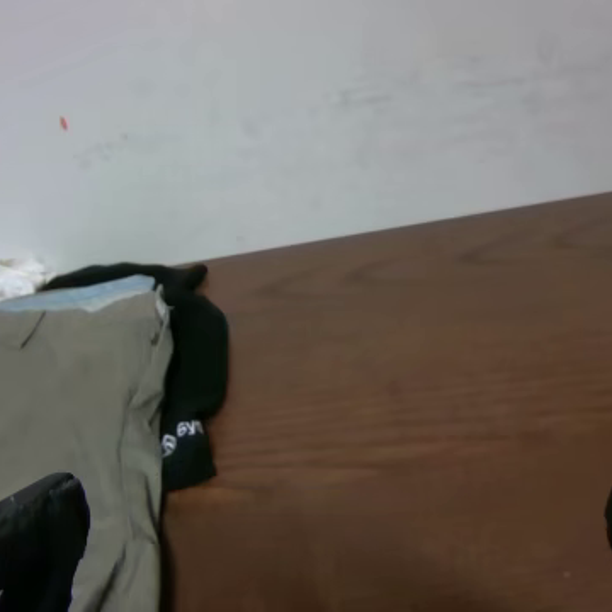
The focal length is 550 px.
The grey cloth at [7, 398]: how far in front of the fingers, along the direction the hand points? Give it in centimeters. 23.2 cm
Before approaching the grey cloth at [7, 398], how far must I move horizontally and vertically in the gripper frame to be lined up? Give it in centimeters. Left 23.1 cm, down 14.6 cm
